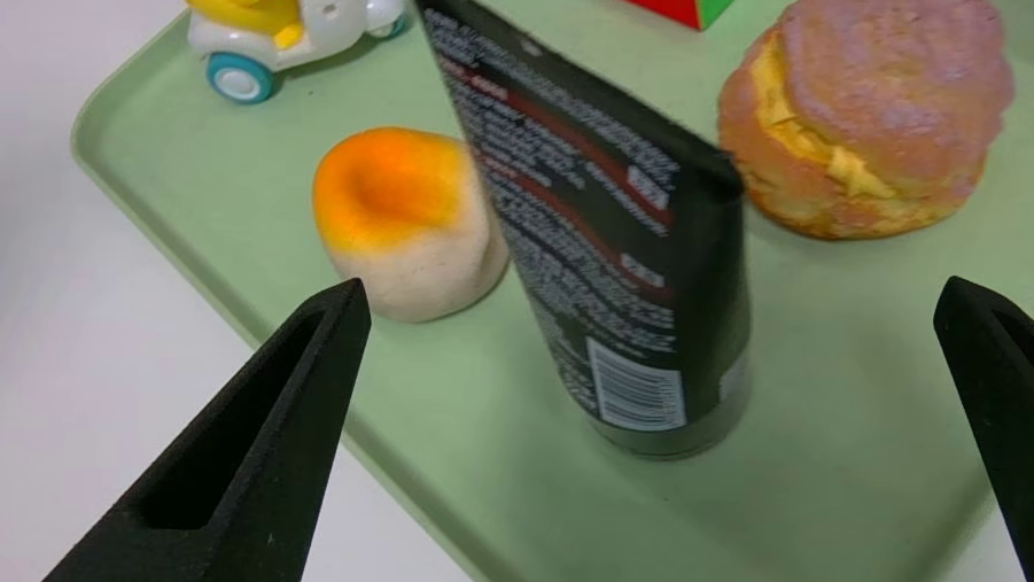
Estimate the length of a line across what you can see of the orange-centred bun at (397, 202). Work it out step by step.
True size: about 6.2 cm
Endpoints: (367, 130), (445, 316)
Apparent size = sqrt((445 - 367)^2 + (316 - 130)^2) = 202 px
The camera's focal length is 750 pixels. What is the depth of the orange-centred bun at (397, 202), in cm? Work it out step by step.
Depth = focal length * true size / apparent size = 750 * 6.2 / 202 = 23.0 cm
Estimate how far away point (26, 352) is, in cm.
28.9
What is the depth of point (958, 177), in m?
0.19
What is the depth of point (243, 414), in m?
0.09
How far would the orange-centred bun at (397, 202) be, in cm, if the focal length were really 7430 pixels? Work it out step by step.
Depth = focal length * true size / apparent size = 7430 * 6.2 / 202 = 228.0 cm
